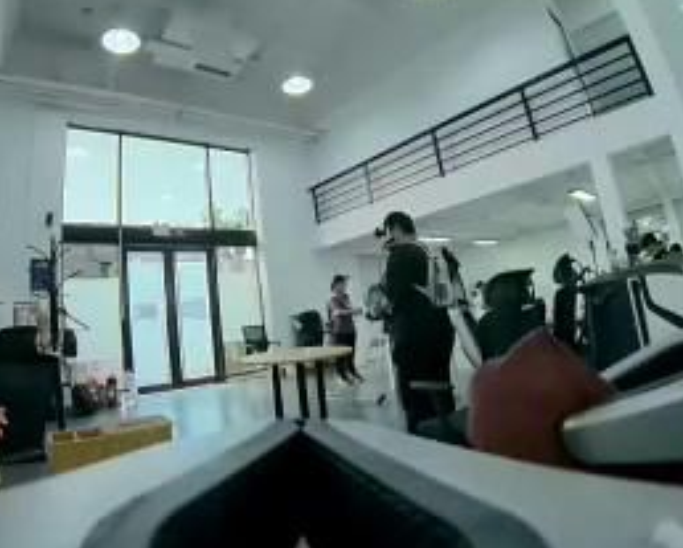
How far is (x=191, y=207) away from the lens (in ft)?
21.010

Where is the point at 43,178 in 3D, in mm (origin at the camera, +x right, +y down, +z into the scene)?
(-4209, -1270, 4596)

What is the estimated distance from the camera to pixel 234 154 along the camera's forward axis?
7.079 m

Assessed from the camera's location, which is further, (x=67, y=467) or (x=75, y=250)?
(x=75, y=250)

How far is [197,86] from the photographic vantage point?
19.218ft

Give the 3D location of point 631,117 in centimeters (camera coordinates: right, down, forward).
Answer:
(320.2, -158.5, 369.1)

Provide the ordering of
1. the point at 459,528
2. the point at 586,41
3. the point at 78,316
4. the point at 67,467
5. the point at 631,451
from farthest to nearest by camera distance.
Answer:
the point at 78,316 > the point at 586,41 > the point at 67,467 > the point at 631,451 > the point at 459,528

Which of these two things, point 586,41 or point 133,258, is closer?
point 586,41

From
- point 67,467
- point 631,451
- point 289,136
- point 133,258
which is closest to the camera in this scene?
point 631,451

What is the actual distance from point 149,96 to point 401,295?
17.923ft

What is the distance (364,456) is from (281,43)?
21.591 ft

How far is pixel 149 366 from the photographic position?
5.657m

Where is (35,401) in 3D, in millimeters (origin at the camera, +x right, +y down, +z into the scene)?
(-1363, 626, 1488)

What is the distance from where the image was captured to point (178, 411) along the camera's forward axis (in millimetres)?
4670

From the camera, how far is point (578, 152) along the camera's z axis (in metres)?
4.188

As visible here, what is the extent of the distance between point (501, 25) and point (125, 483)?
6.250 meters

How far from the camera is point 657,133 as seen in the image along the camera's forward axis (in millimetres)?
3508

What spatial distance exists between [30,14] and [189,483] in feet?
21.768

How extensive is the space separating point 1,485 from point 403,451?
3.438ft

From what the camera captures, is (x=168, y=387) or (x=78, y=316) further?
(x=168, y=387)

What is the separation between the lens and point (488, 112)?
4973 millimetres

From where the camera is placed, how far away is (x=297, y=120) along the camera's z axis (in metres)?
7.450
